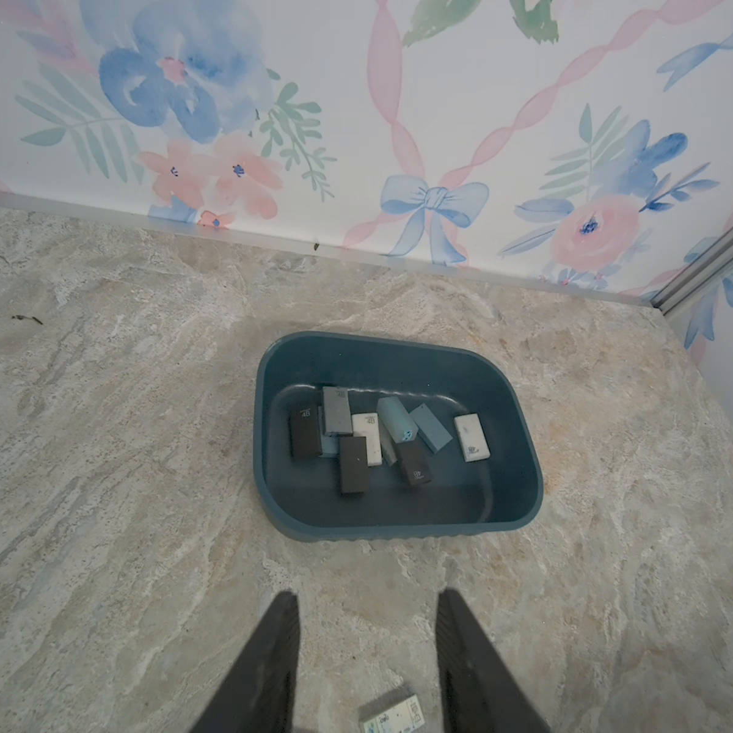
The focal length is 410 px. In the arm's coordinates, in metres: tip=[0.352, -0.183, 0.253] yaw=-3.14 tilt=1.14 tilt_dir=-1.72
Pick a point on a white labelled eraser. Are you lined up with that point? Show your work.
White labelled eraser: pixel (364, 423)
Where the gripper would land if lowered vertically: (259, 670)
Offset right in the image ≈ 0.065 m
Offset up in the image ≈ 0.179 m
Image right, in the arm's axes = (cos(yaw), sin(yaw)) = (cos(-3.14), sin(-3.14)) = (-1.000, -0.002)
Image up, in the arm's axes = (-sin(yaw), cos(yaw)) = (0.002, -1.000)
Move = offset right · image right + offset up · image up = 0.065 · (-1.000, -0.002) + 0.179 · (0.002, -1.000) = (-0.065, -0.179) m
Target = tip + move = (0.352, -0.183) + (-0.065, -0.179) = (0.287, -0.362) m
Distance to move = √((-0.065)² + (-0.179)²) = 0.190 m
Lined up (within 0.02 m)? 0.190 ≥ 0.02, so no
